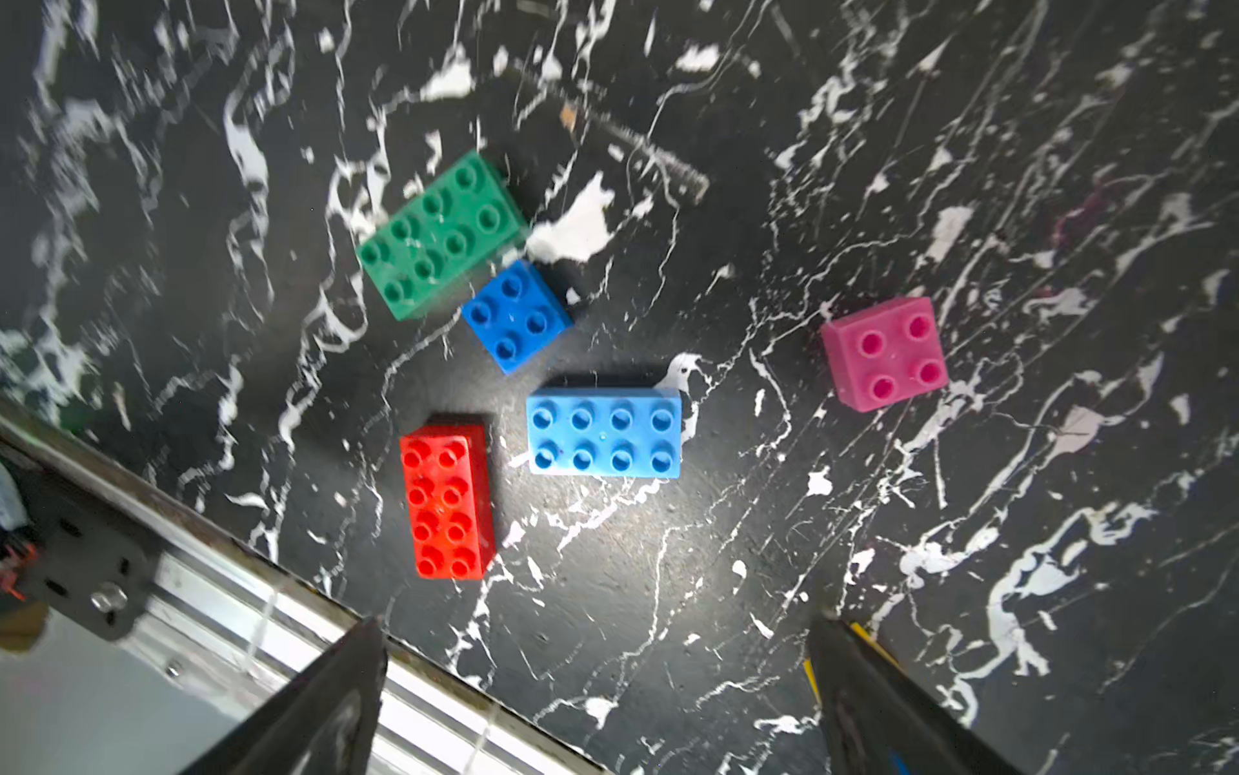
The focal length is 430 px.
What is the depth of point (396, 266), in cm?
17.5
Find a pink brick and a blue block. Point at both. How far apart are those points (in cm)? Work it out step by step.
Pink brick: pixel (884, 348), depth ≈ 15.6 cm
Blue block: pixel (600, 431), depth ≈ 17.9 cm
Gap across the image ≈ 10.7 cm
Depth gap = 17.9 − 15.6 = 2.3 cm
Straight-line distance = √(gap across the image² + depth gap²) = √(10.7² + 2.3²) = 10.9 cm
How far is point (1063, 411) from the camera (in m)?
0.175
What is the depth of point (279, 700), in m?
0.067
